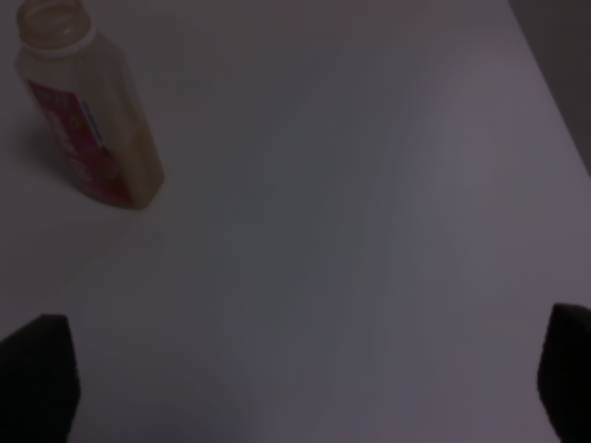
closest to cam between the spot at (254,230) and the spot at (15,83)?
The spot at (254,230).

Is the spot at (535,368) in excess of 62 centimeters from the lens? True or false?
False.

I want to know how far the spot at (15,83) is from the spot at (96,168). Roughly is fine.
21 centimeters.

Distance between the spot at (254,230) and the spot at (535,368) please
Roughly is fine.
21 centimeters.

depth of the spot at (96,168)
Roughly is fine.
38 centimeters.

